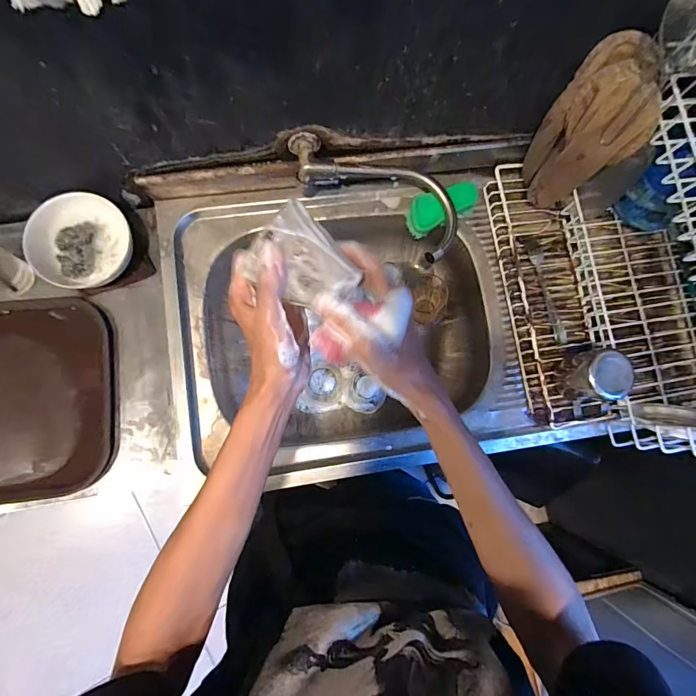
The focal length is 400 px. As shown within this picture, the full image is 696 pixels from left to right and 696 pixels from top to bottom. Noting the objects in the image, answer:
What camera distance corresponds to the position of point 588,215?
2.199ft

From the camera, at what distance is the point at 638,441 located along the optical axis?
592mm

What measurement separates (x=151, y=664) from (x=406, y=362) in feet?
0.994

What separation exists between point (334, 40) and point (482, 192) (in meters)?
0.361

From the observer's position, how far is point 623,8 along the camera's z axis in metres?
0.433

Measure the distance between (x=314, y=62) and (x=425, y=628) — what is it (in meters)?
0.590

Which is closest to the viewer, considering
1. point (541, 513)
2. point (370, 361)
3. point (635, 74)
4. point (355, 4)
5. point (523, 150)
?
point (370, 361)

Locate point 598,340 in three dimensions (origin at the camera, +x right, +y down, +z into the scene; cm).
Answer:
(41.5, -1.2, 64.6)

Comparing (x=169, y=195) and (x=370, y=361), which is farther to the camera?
(x=169, y=195)

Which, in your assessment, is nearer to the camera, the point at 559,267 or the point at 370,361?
the point at 370,361

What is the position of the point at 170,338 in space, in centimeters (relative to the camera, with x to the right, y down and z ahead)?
(-27.8, -1.5, 64.4)

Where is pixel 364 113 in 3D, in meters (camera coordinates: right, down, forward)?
(0.024, -0.323, 0.555)

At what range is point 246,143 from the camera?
1.922 ft

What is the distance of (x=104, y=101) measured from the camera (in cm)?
48.6

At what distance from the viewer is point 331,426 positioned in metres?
0.748

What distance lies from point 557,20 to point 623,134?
16.1 cm

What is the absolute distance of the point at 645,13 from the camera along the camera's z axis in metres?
0.427

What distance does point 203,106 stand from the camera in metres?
0.509

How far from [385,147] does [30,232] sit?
1.811 feet

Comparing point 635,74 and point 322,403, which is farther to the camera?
point 322,403

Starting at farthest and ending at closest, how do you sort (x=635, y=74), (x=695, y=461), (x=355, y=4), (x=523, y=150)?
(x=695, y=461)
(x=523, y=150)
(x=635, y=74)
(x=355, y=4)

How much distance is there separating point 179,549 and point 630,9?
711mm

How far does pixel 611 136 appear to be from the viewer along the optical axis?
1.680 feet
